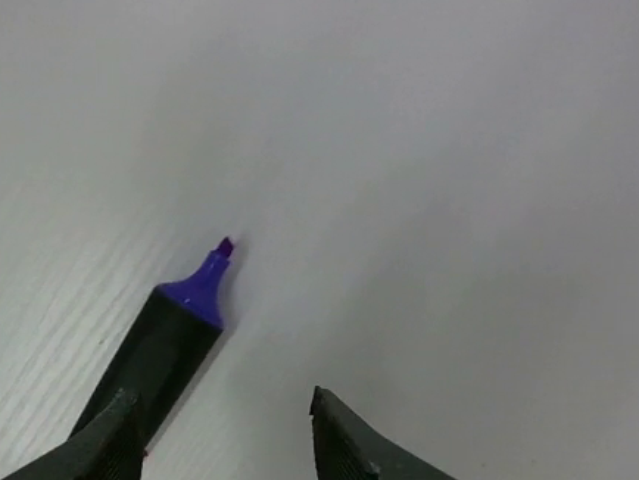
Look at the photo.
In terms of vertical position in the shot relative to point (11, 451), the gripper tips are further up.
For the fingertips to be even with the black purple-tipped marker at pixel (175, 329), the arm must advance 41 mm.
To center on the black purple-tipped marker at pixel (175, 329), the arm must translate left.
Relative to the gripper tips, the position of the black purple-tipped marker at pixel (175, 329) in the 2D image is higher.
